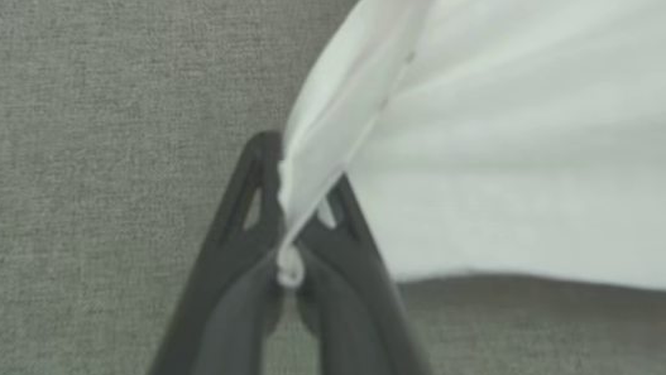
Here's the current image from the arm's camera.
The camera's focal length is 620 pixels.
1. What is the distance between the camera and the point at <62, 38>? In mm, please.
It's roughly 158 mm from the lens.
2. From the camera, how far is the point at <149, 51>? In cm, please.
Roughly 16.1 cm from the viewpoint.
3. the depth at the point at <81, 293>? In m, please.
0.138 m from the camera.
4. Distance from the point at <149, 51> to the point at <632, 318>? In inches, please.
Around 5.5 in, point to point.
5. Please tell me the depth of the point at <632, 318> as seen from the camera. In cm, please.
That's 16.0 cm.
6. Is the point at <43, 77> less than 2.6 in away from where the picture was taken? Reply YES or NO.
NO
